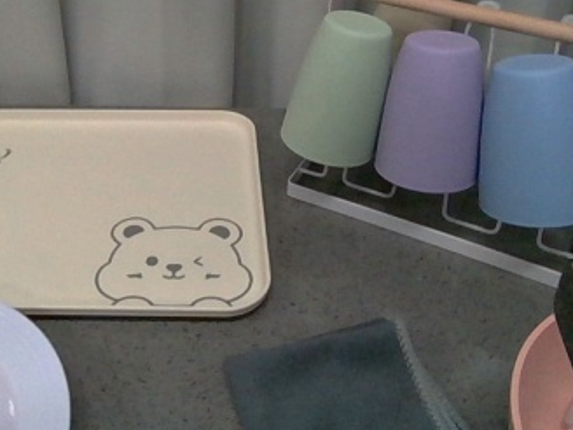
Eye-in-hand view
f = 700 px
Q: How far is the plate at pixel column 14, row 425 displaced sideways from the gripper fingers in m? Reply in plain English.
A: 0.110 m to the left or so.
Q: if the hand moves 0.23 m straight ahead, does it still fall short of the plate at pixel column 14, row 425
Yes or no?
A: no
Q: In the eye-in-hand camera, how far vertically is the plate at pixel column 14, row 425 from the gripper's approach line in m? Reply in plain English.
A: Looks like 0.271 m down.
